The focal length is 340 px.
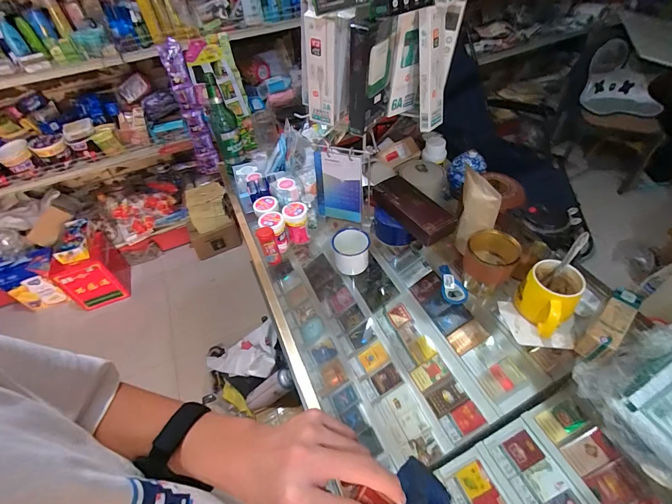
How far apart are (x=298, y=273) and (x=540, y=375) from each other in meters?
0.785

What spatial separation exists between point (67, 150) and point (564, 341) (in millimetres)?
2107

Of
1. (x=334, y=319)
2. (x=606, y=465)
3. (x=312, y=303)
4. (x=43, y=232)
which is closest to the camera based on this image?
(x=606, y=465)

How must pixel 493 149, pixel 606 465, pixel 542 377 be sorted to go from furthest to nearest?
1. pixel 493 149
2. pixel 542 377
3. pixel 606 465

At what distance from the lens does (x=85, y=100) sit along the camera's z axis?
1.666 m

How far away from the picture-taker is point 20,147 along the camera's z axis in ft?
5.299

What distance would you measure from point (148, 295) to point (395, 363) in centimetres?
168.4

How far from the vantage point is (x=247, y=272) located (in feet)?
6.647

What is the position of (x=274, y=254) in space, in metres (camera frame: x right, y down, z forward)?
(-0.131, 0.004, 0.724)

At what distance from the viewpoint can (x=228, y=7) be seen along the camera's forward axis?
5.412 ft

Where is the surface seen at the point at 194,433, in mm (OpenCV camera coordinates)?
(-135, 174, 326)

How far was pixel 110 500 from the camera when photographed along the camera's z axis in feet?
0.753

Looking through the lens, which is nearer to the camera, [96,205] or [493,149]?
[96,205]

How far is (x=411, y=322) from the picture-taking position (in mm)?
929

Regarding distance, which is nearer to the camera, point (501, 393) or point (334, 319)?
point (501, 393)

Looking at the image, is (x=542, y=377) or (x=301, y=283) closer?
(x=542, y=377)

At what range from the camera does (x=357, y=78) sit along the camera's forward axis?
58.4cm

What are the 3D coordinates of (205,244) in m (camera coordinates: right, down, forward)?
(-0.809, -0.044, 2.110)

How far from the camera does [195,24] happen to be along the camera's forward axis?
1.595m

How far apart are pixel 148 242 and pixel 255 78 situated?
3.788 feet

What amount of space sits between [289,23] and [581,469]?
1.943m

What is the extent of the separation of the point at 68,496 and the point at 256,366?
1.149 m

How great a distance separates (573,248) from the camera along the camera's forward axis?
57.9cm
